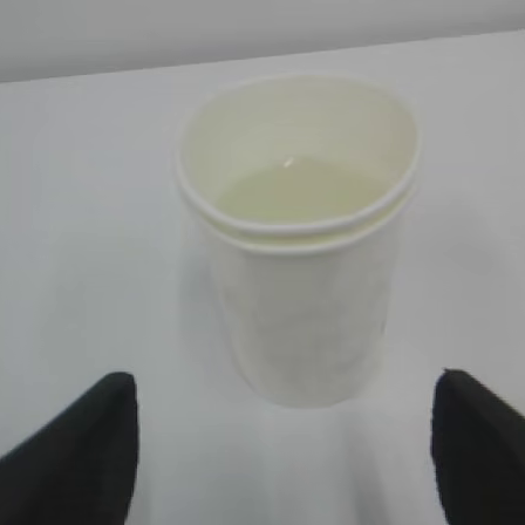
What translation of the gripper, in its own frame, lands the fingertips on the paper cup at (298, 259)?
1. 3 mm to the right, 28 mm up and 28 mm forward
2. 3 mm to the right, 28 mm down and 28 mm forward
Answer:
1
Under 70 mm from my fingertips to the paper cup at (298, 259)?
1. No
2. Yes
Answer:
2
